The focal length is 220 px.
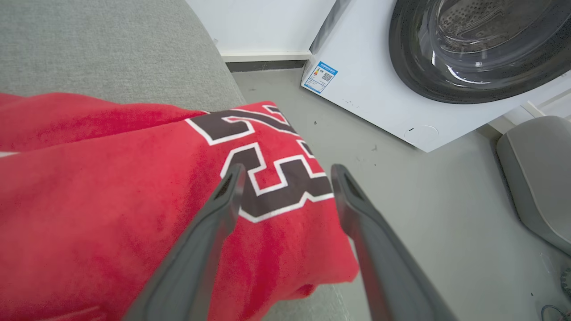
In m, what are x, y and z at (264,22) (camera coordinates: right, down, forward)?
(-0.056, -0.369, 0.590)

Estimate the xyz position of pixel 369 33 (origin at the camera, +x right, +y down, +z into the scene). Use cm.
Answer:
(22.6, -33.4, 57.6)

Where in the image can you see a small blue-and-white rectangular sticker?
(319, 77)

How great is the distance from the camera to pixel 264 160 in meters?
0.121

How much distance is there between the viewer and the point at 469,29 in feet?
1.630

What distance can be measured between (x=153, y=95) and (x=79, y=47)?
0.062 m

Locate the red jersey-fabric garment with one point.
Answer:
(111, 200)

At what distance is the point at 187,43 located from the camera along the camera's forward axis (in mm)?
205

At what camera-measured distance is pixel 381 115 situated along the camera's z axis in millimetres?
741

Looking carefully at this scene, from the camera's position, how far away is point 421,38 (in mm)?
511

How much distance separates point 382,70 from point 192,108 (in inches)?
24.15

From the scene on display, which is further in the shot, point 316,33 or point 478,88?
point 316,33

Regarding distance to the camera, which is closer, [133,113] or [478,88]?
[133,113]

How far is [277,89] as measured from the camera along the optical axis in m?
0.737

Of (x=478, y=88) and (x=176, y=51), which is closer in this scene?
(x=176, y=51)

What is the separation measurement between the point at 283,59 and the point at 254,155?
70.5 cm

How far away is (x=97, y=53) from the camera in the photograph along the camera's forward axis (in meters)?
0.154

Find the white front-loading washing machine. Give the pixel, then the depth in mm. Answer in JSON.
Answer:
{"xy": [379, 102], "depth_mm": 710}

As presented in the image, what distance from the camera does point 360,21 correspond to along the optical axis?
560mm

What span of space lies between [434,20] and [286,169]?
23.30 inches
